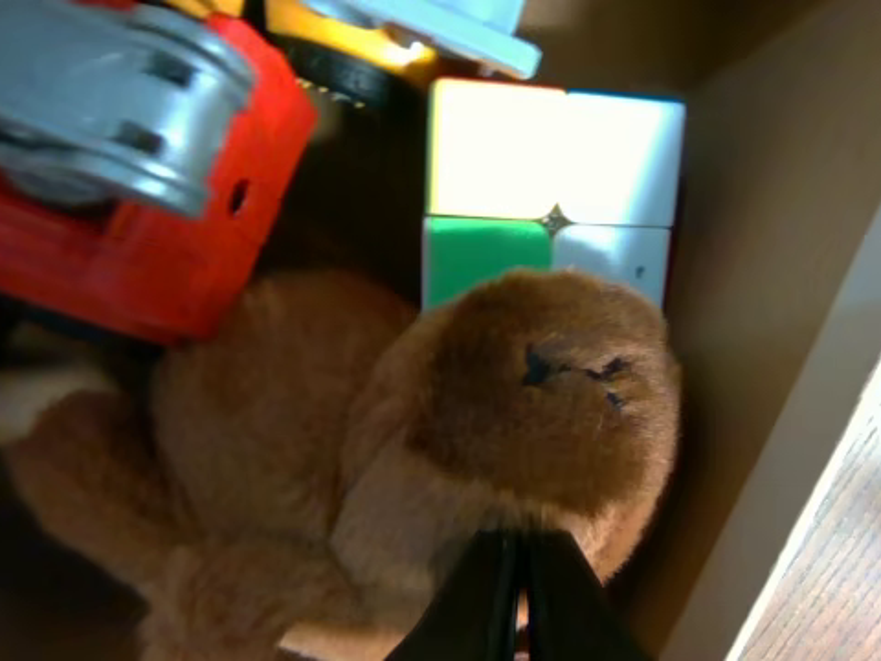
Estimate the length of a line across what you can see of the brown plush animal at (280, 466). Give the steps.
Real size ≈ 12.4 cm
Endpoints: (11, 466), (670, 466)
Size in the image = 670 - 11 = 659 px
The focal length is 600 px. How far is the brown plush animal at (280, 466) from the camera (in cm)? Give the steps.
Distance = focal length · real size / size in the image = 600 · 12.4 / 659 = 11.3 cm
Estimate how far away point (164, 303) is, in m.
0.10
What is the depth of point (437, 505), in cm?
9.6
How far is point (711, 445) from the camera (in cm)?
10.5
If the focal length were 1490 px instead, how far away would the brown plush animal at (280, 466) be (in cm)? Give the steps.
Distance = focal length · real size / size in the image = 1490 · 12.4 / 659 = 28.0 cm
